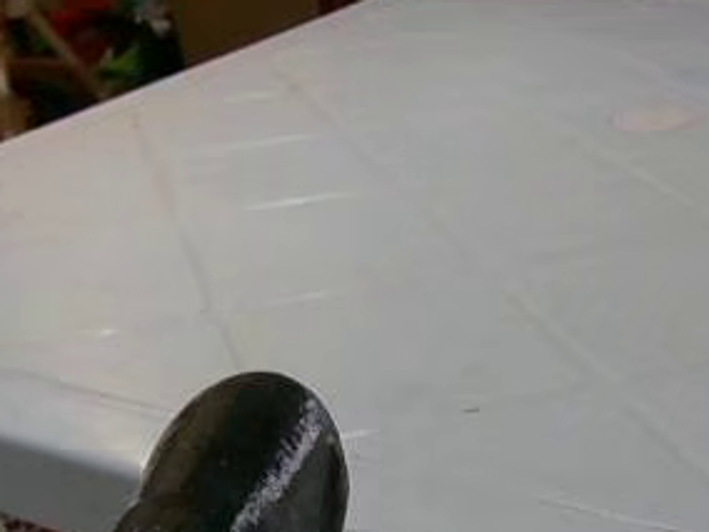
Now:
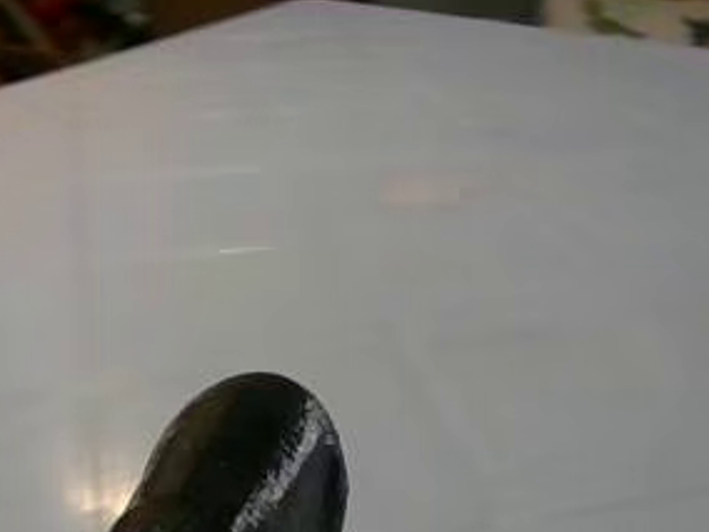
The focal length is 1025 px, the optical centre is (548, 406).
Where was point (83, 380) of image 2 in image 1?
[473, 269]
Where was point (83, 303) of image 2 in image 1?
[421, 218]
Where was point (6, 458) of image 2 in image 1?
[455, 322]
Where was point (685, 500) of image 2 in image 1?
out of view
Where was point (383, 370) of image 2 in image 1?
out of view
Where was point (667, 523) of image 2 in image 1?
out of view
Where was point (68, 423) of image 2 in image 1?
[486, 297]
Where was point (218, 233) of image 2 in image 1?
[494, 163]
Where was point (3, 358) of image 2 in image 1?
[389, 259]
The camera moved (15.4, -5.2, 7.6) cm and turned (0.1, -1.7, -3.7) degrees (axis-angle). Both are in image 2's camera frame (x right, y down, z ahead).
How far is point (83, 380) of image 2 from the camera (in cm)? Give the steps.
Match in image 1: (473, 269)
Lens distortion: small
With the camera's turn undone = (473, 269) rotated by (-0.1, 1.7, 3.7) degrees = (512, 267)
Disparity in x = 512 - 83 = 429 px
Pixels from centre = 512 - 548 = -36 px
Depth = (focal length * move right - pixels from centre * move ahead) / disparity = (1025 * 15.4 - (-36) * 7.6) / 429 = (15785 - (-273.6)) / 429 = 16058.6 / 429 = 37.4 cm
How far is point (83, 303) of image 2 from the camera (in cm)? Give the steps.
Match in image 1: (421, 218)
Lens distortion: small
With the camera's turn undone = (421, 218) rotated by (-0.1, 1.7, 3.7) degrees = (464, 214)
Disparity in x = 464 - 83 = 381 px
Pixels from centre = 464 - 548 = -84 px
Depth = (focal length * move right - pixels from centre * move ahead) / disparity = (1025 * 15.4 - (-84) * 7.6) / 381 = (15785 - (-638.4)) / 381 = 16423.4 / 381 = 43.1 cm
